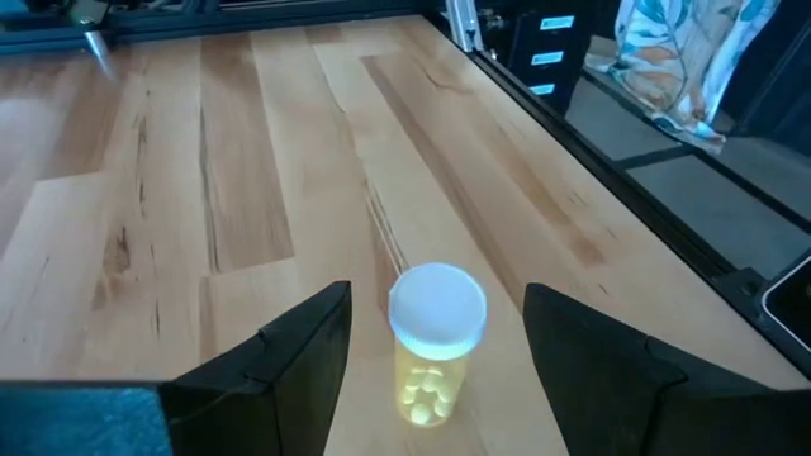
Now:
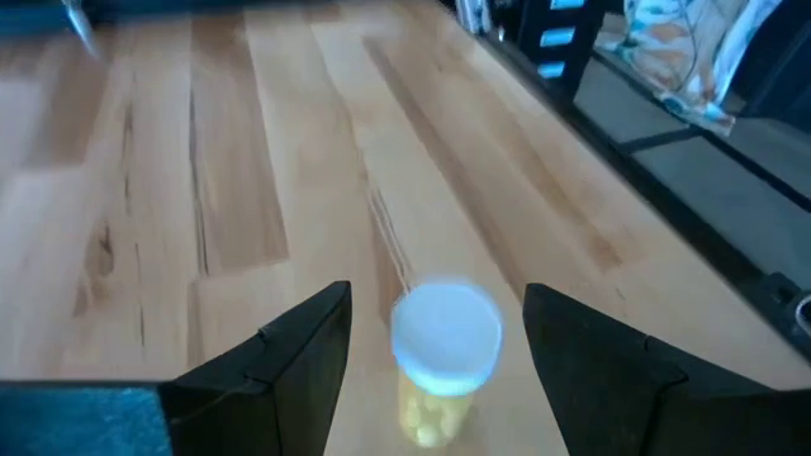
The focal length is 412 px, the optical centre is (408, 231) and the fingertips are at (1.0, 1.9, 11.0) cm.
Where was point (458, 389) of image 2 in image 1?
[449, 353]
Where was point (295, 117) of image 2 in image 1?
[300, 130]
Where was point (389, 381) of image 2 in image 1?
[387, 365]
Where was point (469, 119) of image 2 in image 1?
[463, 133]
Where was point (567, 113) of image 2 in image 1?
[555, 126]
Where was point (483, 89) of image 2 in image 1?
[477, 105]
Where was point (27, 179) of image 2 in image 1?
[46, 185]
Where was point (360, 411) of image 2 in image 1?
[359, 393]
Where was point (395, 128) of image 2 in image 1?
[394, 140]
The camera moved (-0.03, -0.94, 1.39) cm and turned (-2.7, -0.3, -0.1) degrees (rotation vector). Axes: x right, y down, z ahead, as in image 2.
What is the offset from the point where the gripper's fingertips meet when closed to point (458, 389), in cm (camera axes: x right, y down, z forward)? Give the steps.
In image 1: (449, 353)
Lens distortion: small
With the camera's turn undone = (449, 353) rotated by (2.7, 0.3, 0.1) degrees = (450, 332)
Disparity in y = 332 - 389 = -57 px
Pixels from centre = 332 - 231 = 101 px
Depth = (focal length * move down - pixels from centre * move ahead) / disparity = (412 * (-0.94) - 101 * 1.39) / (-57) = (-387.28 - 140.39) / (-57) = -527.67 / (-57) = 9.3 cm
Right of the camera = (x - centre x) * depth / focal length = (458 - 408) * 9.3 / 412 = 1.1 cm
Down from the camera = (y - centre y) * depth / focal length = (389 - 231) * 9.3 / 412 = 3.6 cm
Offset = (right, down, depth) - fingertips = (1.1, 3.6, 9.3) - (1.0, 1.9, 11.0) = (0.1, 1.7, -1.7) cm
Would closing now pinch that exact spot? yes
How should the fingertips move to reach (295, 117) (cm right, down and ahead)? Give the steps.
In image 1: (300, 130)
Lens distortion: small
With the camera's turn undone = (300, 130) rotated by (2.7, 0.3, 0.1) degrees = (301, 109)
Disparity in y = 109 - 117 = -8 px, too small to triangulate
Depth: about 26.4 cm
Right of the camera = (x - centre x) * depth / focal length = (295 - 408) * 26.4 / 412 = -7.2 cm
Down from the camera = (y - centre y) * depth / focal length = (117 - 231) * 26.4 / 412 = -7.3 cm
Offset = (right, down, depth) - fingertips = (-7.2, -7.3, 26.4) - (1.0, 1.9, 11.0) = (-8.2, -9.2, 15.4) cm
Would closing now pinch that exact spot? no
